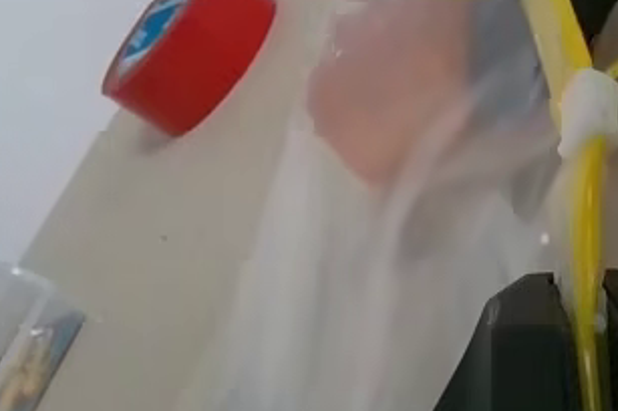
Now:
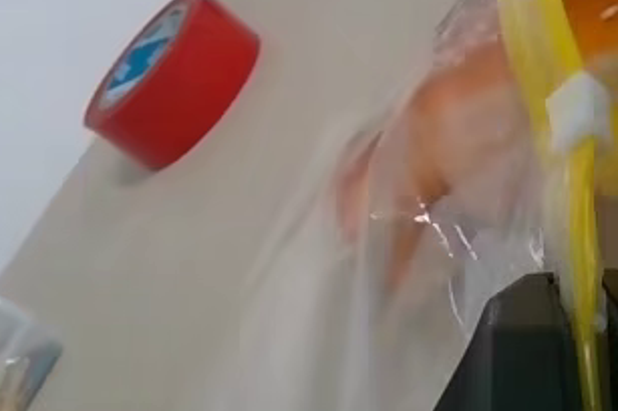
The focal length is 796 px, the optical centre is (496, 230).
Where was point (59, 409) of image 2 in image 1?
[82, 378]
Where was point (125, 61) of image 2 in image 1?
[141, 28]
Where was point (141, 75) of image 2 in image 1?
[156, 40]
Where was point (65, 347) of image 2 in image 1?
[88, 316]
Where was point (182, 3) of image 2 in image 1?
out of view
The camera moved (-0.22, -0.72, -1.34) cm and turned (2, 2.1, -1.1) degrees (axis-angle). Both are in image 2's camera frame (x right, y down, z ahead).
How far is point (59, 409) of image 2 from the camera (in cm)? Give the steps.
Match in image 1: (82, 378)
Lens distortion: too large to triangulate
Depth by eye ≈ 39.4 cm
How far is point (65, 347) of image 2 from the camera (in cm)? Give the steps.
Match in image 1: (88, 316)
Lens distortion: small
Without the rotation = (88, 316) rotated by (-2, -2.1, 1.1) degrees = (47, 338)
Disparity in x = 47 - 65 = -18 px
Pixels from centre = 47 - 496 = -449 px
Depth = (focal length · move right - pixels from centre · move ahead) / disparity = (796 · (-0.22) - (-449) · (-1.34)) / (-18) = (-175.12 - 601.66) / (-18) = -776.78 / (-18) = 43.2 cm
